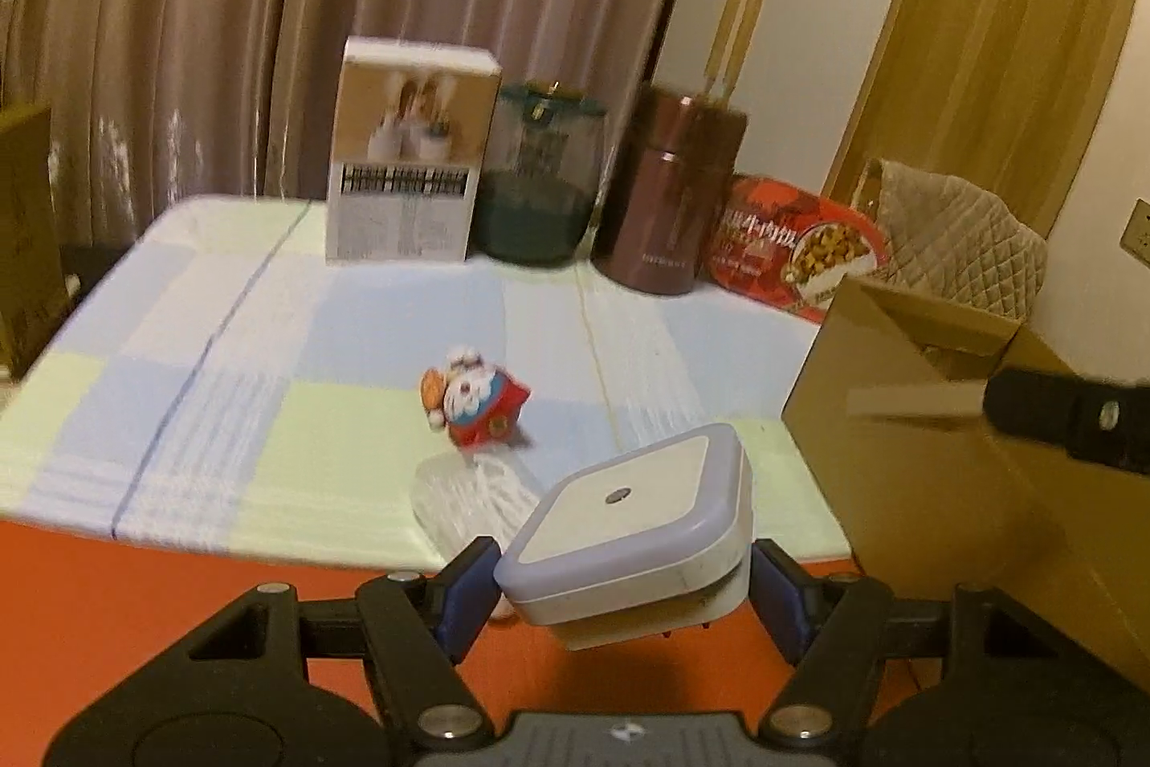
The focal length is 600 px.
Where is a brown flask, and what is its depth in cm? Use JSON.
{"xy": [680, 192], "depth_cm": 52.9}
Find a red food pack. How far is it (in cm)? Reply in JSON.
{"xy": [796, 246], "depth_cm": 60.9}
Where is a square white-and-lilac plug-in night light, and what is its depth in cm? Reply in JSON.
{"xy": [633, 517], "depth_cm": 13.5}
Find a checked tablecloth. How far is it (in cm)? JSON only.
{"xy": [239, 377], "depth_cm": 33.8}
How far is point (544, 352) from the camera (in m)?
0.455
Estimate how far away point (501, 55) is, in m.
1.188
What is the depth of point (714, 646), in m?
0.286
